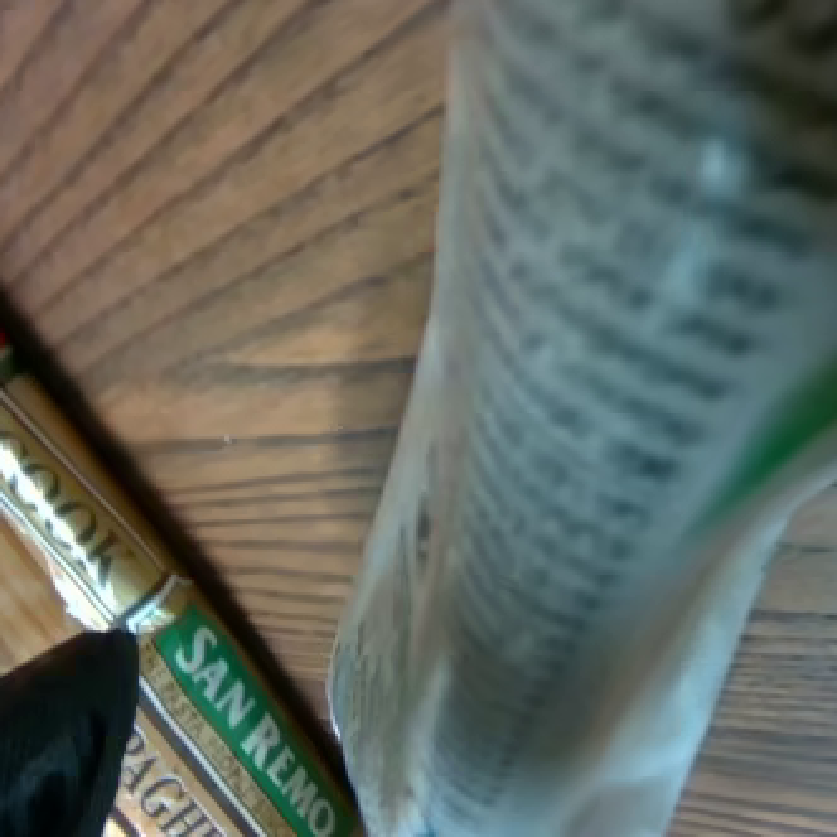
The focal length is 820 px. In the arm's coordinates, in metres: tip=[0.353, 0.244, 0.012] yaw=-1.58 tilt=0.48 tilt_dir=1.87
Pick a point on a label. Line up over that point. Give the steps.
Label: at (230, 699)
Going straight down, the gripper lands at: (510, 678)
Error right in the picture: about -0.073 m
Error up in the picture: about -0.069 m
Picture right, in the arm's axes = (cos(yaw), sin(yaw)) = (cos(-1.58), sin(-1.58)) = (-0.009, -1.000)
Picture up, in the arm's axes = (-sin(yaw), cos(yaw)) = (1.000, -0.009)
Move = error right * picture right + error up * picture up = -0.073 * (-0.009, -1.000) + (-0.069) * (1.000, -0.009) = (-0.068, 0.074) m
New position = tip + move = (0.353, 0.244) + (-0.068, 0.074) = (0.285, 0.318) m
Length of the move = sqrt((-0.068)^2 + 0.074^2) = 0.100 m
Lined up already (within 0.02 m)? 0.100 >= 0.02, so no
